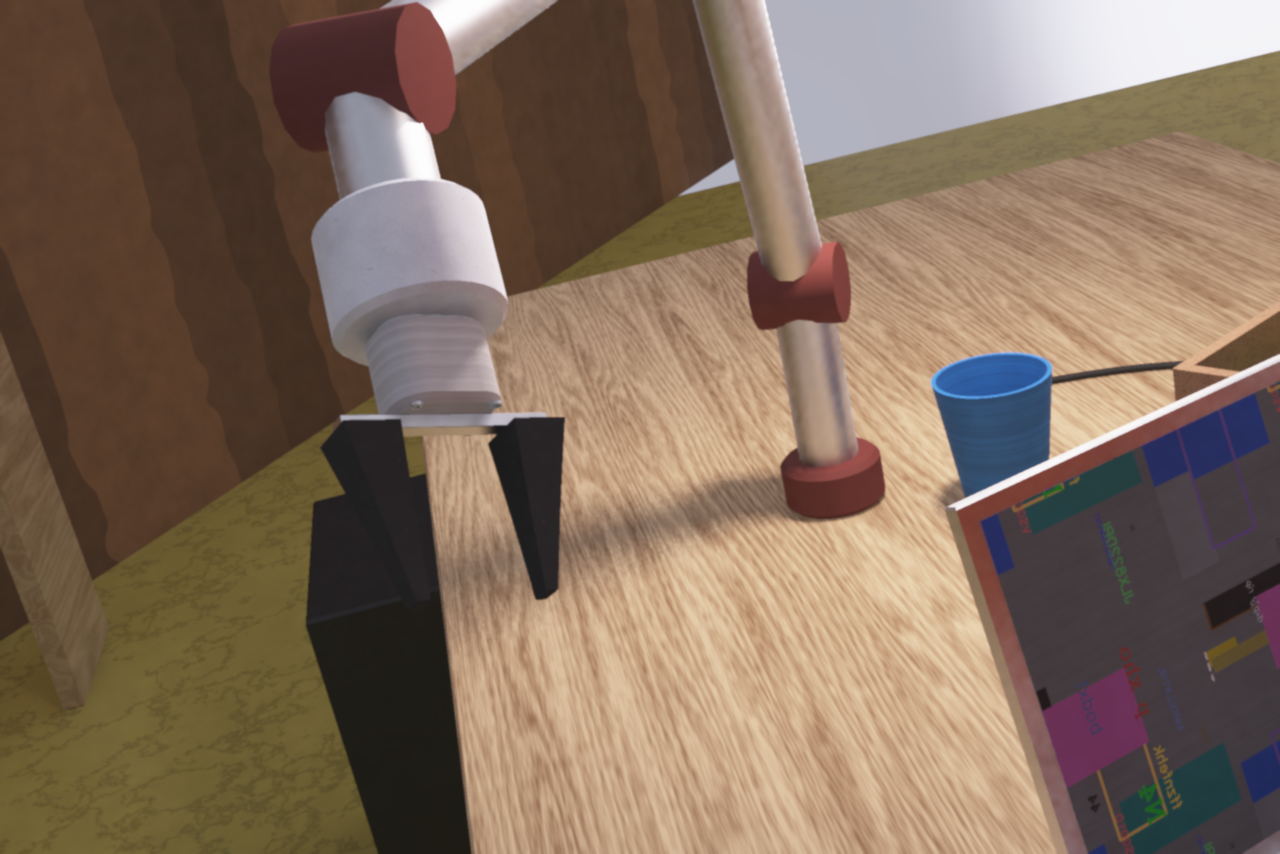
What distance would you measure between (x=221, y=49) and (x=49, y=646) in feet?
5.009

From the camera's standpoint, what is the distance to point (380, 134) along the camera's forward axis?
64.5 cm

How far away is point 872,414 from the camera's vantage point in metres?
1.279

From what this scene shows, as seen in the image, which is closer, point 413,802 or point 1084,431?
point 1084,431

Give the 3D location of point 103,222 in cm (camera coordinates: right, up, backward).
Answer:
(-113.3, 43.2, -338.2)

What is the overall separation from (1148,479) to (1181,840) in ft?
0.501

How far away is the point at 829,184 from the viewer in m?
5.217

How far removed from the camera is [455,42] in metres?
0.698

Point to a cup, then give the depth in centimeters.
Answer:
[995,422], 103.8 centimeters

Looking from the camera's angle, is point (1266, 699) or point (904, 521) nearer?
point (1266, 699)

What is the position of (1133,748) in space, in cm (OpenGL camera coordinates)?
(20.5, -13.4, -66.6)

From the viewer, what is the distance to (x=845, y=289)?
108.9 centimetres

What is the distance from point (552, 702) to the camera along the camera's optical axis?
37.96 inches

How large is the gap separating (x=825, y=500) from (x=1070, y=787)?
47.0 cm

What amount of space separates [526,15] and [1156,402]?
0.642 metres

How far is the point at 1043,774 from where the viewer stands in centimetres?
64.8

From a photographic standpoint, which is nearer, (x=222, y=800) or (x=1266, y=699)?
(x=1266, y=699)

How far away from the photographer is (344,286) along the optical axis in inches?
24.21
